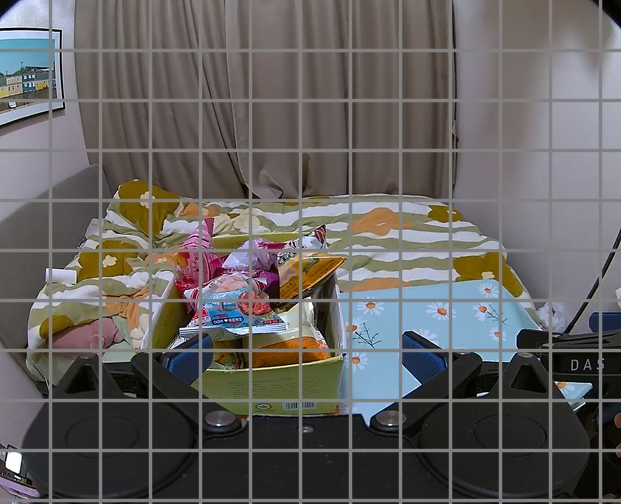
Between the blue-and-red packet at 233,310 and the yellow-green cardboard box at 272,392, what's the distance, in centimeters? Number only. 10.6
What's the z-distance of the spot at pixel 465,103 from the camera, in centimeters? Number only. 121.7
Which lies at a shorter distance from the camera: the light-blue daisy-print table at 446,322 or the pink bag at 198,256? pink bag
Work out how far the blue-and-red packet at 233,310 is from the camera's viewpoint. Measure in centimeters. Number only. 31.1
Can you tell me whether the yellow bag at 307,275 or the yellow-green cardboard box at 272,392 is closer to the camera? yellow-green cardboard box
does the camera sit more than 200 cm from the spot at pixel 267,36 no
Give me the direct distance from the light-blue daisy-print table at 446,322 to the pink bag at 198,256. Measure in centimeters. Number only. 45.0
